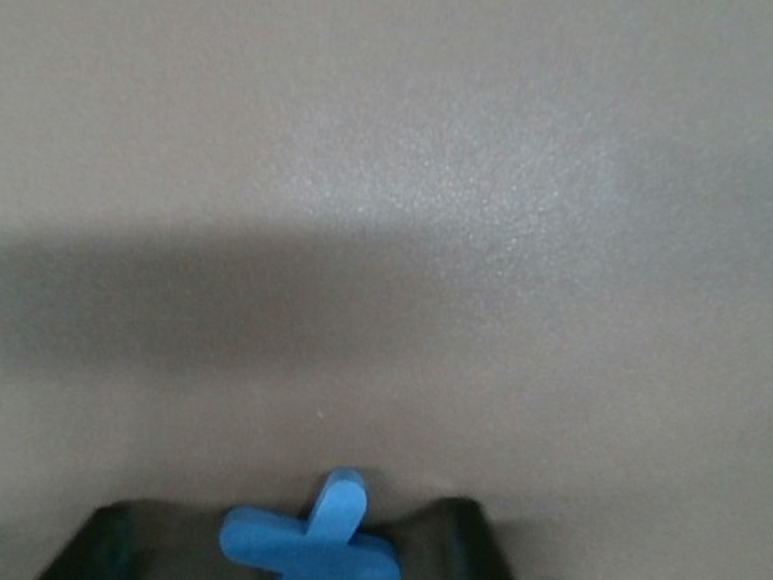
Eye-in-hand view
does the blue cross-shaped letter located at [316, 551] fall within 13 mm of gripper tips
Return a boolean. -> false
